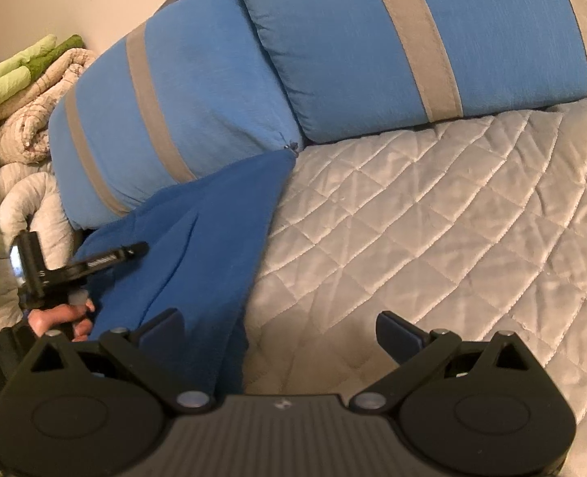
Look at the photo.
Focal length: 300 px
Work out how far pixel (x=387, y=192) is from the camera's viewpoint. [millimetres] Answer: 285 millimetres
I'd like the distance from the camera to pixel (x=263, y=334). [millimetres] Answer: 241 millimetres
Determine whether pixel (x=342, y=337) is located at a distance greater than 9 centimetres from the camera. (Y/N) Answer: Y
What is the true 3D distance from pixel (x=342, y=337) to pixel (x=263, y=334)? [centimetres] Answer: 6.9 centimetres
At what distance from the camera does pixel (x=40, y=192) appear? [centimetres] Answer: 50.6 centimetres
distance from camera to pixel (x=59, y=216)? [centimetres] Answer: 53.6 centimetres
